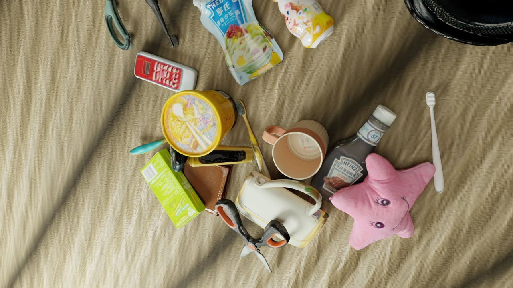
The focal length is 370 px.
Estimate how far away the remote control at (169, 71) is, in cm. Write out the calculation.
Edge pixels: (134, 63), (196, 84)
Actual size parallel to the image plane ≈ 13.0 cm
Size in the image = sqrt((196 - 134)^2 + (84 - 63)^2) = 65 px
Depth = focal length * actual size / size in the image = 370 * 13.0 / 65 = 74.0 cm
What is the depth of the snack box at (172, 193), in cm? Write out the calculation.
Edge pixels: (151, 157), (191, 219)
Actual size parallel to the image plane ≈ 15.8 cm
Size in the image = sqrt((191 - 151)^2 + (219 - 157)^2) = 74 px
Depth = focal length * actual size / size in the image = 370 * 15.8 / 74 = 79.0 cm
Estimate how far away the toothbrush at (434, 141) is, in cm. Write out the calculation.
Edge pixels: (430, 91), (439, 193)
Actual size parallel to the image plane ≈ 17.3 cm
Size in the image = sqrt((439 - 430)^2 + (193 - 91)^2) = 102 px
Depth = focal length * actual size / size in the image = 370 * 17.3 / 102 = 62.8 cm
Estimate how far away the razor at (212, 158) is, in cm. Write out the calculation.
Edge pixels: (170, 159), (253, 157)
Actual size parallel to the image plane ≈ 16.1 cm
Size in the image = sqrt((253 - 170)^2 + (159 - 157)^2) = 83 px
Depth = focal length * actual size / size in the image = 370 * 16.1 / 83 = 71.8 cm
